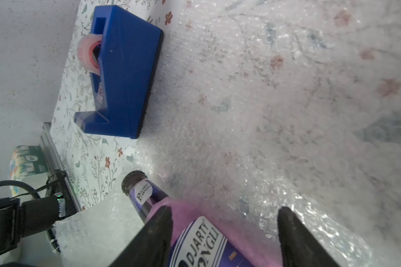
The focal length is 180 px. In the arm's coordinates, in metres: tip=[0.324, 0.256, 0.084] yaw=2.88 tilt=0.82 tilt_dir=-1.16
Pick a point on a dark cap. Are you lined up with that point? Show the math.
Dark cap: pixel (133, 178)
Where the gripper would land if it went straight down: (270, 191)
Error right in the image: about -0.142 m
Error up in the image: about 0.002 m
Image right, in the arm's axes = (cos(yaw), sin(yaw)) = (cos(2.88), sin(2.88)) = (-0.966, 0.259)
Image up, in the arm's axes = (-sin(yaw), cos(yaw)) = (-0.259, -0.966)
Move = error right * image right + error up * image up = -0.142 * (-0.966, 0.259) + 0.002 * (-0.259, -0.966) = (0.137, -0.039) m
Goal = tip + move = (0.324, 0.256) + (0.137, -0.039) = (0.461, 0.217) m
Length of the move = sqrt(0.137^2 + (-0.039)^2) = 0.142 m
Lined up (within 0.02 m)? 0.142 >= 0.02, so no
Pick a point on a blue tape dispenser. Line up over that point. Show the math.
Blue tape dispenser: pixel (123, 71)
Where the gripper would land if it went straight down: (270, 191)
Error right in the image: about -0.167 m
Error up in the image: about 0.121 m
Image right, in the arm's axes = (cos(yaw), sin(yaw)) = (cos(2.88), sin(2.88)) = (-0.966, 0.259)
Image up, in the arm's axes = (-sin(yaw), cos(yaw)) = (-0.259, -0.966)
Move = error right * image right + error up * image up = -0.167 * (-0.966, 0.259) + 0.121 * (-0.259, -0.966) = (0.130, -0.160) m
Goal = tip + move = (0.324, 0.256) + (0.130, -0.160) = (0.454, 0.096) m
Length of the move = sqrt(0.130^2 + (-0.160)^2) = 0.206 m
Lined up to begin with (within 0.02 m)? 0.206 >= 0.02, so no
